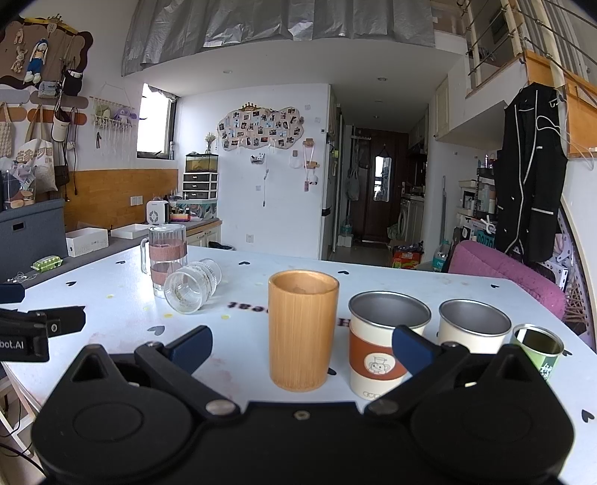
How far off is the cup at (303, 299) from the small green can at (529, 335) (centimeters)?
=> About 27.9 centimeters.
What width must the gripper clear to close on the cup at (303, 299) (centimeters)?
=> About 6.1 centimeters.
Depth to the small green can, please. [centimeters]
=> About 24.4 centimeters.
